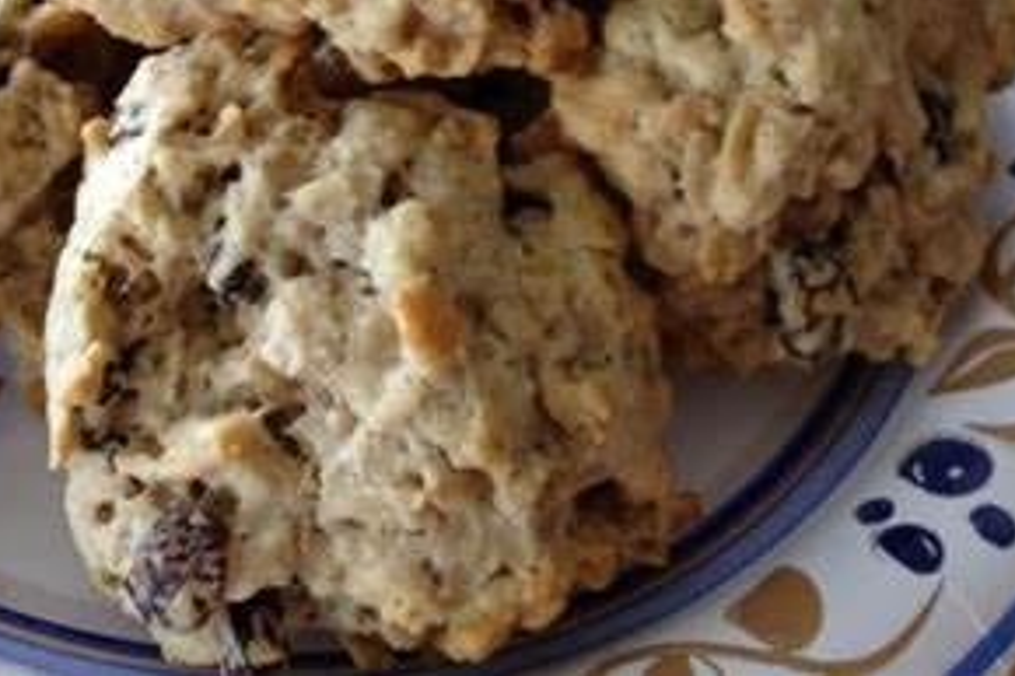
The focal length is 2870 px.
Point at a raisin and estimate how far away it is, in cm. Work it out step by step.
Location: (180, 569)
Endpoints: (162, 625), (201, 506)
Apparent size = sqrt((201 - 162)**2 + (625 - 506)**2) = 125 px
Real size ~ 1.2 cm
Distance = focal length * real size / apparent size = 2870 * 1.2 / 125 = 27.6 cm
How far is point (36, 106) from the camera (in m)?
0.299
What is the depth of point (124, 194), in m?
0.283
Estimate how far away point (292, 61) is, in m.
0.291
